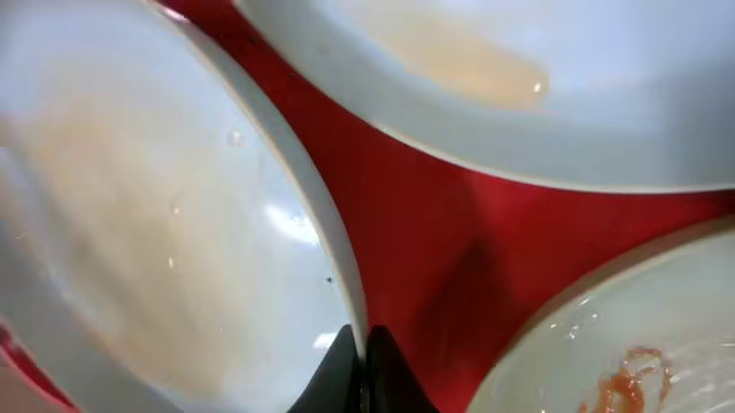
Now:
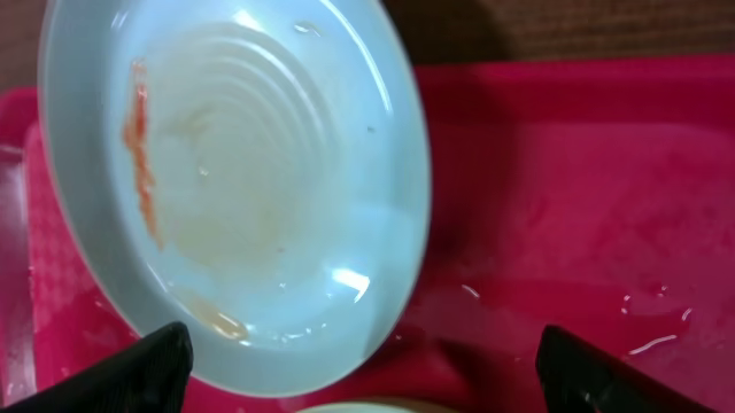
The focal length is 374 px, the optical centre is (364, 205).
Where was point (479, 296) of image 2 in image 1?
moved
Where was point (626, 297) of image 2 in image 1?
out of view
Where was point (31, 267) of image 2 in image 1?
out of view
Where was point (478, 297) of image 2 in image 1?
moved
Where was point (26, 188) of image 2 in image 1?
out of view
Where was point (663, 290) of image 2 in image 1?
out of view
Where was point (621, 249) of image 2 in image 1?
out of view
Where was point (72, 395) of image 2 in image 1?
on the gripper
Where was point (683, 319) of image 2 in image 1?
out of view
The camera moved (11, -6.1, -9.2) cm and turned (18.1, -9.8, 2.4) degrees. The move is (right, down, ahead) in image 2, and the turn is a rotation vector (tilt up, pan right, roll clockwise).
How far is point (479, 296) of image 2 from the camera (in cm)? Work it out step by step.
Same point in image 1: it moved, so can't triangulate
Estimated depth ≈ 13.2 cm
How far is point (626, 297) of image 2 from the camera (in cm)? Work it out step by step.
Same point in image 1: out of view, so can't triangulate
Estimated depth ≈ 11.4 cm
